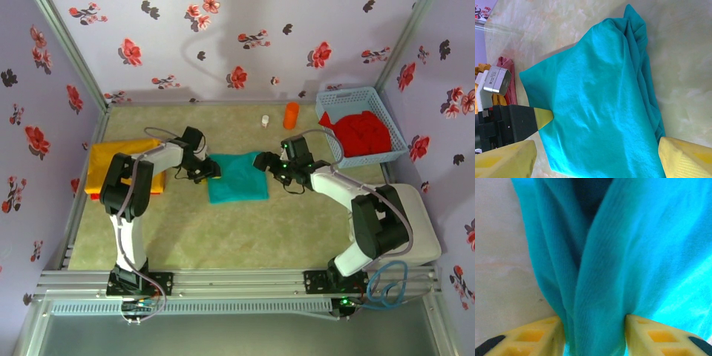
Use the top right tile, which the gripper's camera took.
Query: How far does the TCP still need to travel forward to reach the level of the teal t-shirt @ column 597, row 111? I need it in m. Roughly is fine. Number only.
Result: 0.08
